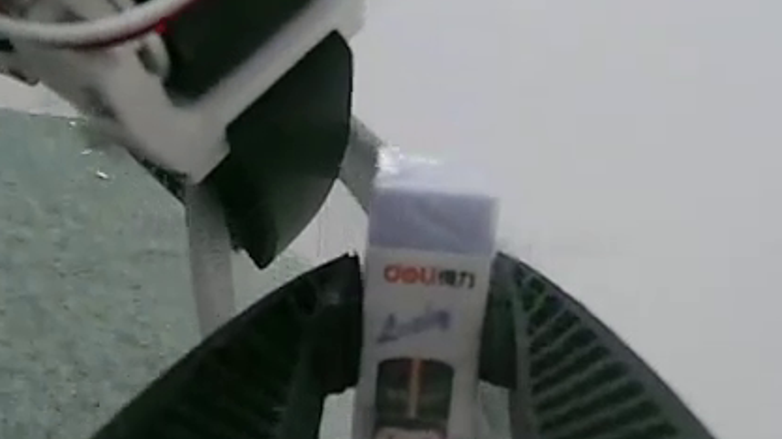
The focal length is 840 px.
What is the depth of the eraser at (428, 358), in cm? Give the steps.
True span: about 1.7 cm
Opposite edges: (361, 353), (477, 363)
Apparent span = sqrt((477 - 361)^2 + (363 - 353)^2) = 116 px
Distance from the camera = focal length * true span / apparent span = 840 * 1.7 / 116 = 12.3 cm
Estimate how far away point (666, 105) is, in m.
0.478
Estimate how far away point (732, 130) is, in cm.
45.5
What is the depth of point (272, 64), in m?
0.122
